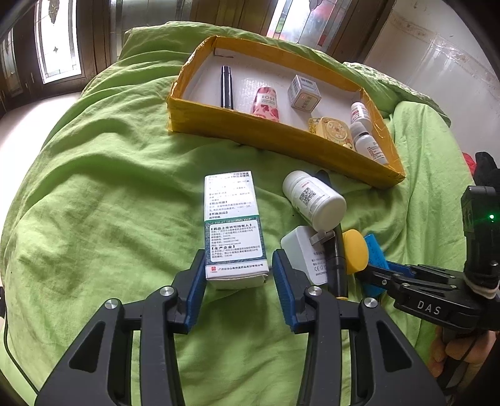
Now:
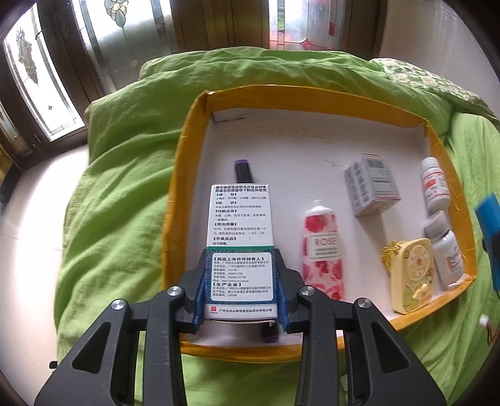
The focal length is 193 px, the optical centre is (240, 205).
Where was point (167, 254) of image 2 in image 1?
[183, 71]
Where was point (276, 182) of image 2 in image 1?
[244, 81]
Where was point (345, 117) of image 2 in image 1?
[297, 72]
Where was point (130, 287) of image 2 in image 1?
[139, 101]
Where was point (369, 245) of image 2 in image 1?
[300, 121]
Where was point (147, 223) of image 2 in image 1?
[162, 80]
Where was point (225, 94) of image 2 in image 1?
[226, 40]
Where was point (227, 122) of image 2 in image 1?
[221, 56]
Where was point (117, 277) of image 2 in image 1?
[131, 96]
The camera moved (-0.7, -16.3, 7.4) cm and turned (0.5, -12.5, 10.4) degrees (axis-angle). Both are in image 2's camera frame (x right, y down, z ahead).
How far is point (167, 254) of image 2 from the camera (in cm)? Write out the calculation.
In image 1: (183, 71)
Lens distortion: too large to triangulate
Estimated depth: about 10.7 cm
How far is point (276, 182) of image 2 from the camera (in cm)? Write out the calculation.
In image 1: (244, 81)
Lens distortion: too large to triangulate
Estimated depth: about 16.8 cm
